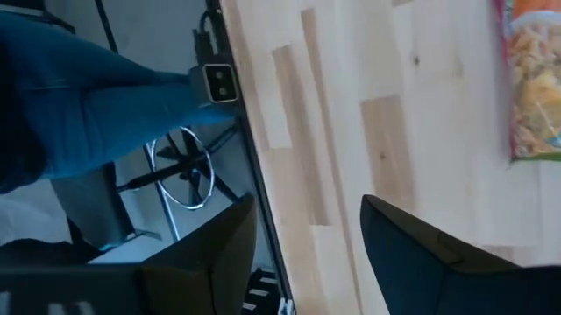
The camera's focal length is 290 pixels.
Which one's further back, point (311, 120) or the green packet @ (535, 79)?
Point (311, 120), it's more distant.
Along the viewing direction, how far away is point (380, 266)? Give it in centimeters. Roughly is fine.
Approximately 9 centimeters.
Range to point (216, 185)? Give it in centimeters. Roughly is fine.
150 centimeters or so.
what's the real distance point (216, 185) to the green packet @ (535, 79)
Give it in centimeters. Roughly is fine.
They're about 143 centimeters apart.
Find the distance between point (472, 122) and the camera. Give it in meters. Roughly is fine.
Estimated at 0.24 meters.
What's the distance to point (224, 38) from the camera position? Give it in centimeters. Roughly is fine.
It's 33 centimeters away.
